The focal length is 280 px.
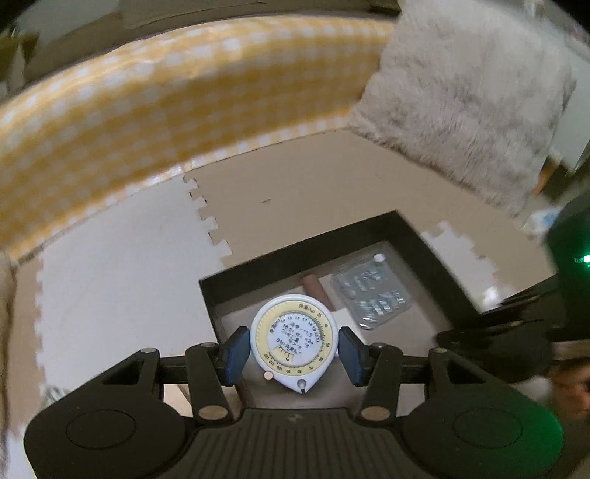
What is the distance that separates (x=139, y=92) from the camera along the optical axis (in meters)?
0.242

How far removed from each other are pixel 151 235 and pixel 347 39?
419 mm

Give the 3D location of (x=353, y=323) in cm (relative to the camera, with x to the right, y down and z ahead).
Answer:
(5.3, 4.9, 23.6)

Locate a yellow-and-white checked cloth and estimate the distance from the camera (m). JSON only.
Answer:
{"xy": [148, 99], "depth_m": 0.257}

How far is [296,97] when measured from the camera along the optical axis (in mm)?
383

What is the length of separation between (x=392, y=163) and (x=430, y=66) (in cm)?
18.6

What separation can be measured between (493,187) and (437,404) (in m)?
0.445

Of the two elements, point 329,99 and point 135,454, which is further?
point 329,99

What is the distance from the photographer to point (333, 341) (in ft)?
0.477

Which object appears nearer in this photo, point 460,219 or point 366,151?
point 460,219

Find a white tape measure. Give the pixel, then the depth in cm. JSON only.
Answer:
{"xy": [293, 345], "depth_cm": 14.5}

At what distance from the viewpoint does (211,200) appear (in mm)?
359

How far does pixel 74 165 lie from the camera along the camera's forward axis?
269 millimetres

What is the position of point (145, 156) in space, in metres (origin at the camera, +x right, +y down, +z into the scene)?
(-0.217, -0.165, 0.337)

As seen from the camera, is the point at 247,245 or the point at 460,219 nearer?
the point at 247,245

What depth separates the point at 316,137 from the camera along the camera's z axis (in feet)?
1.500

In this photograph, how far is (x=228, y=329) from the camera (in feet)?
0.818

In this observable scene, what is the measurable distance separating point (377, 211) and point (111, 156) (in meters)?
0.378

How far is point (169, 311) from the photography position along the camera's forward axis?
0.265 metres

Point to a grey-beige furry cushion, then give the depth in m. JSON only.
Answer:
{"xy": [468, 99], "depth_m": 0.290}
